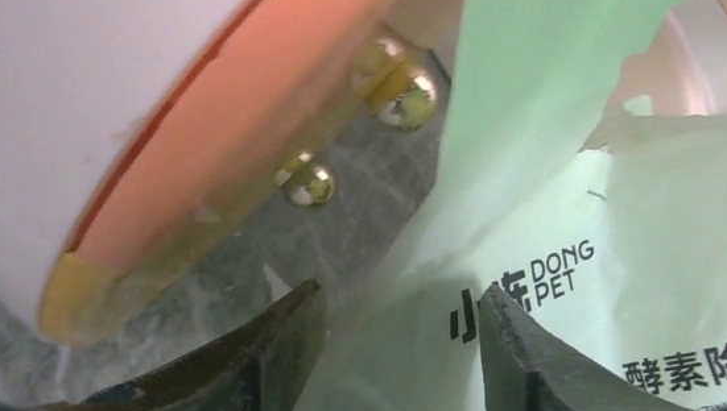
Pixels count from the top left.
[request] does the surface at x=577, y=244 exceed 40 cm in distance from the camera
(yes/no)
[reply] no
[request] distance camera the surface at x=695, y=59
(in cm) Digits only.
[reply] 49.4
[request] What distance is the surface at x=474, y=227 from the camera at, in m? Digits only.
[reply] 0.144
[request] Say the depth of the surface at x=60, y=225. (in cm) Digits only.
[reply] 8.4
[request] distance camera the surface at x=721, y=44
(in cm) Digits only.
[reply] 47.4
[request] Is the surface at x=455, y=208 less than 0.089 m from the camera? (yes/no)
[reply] no
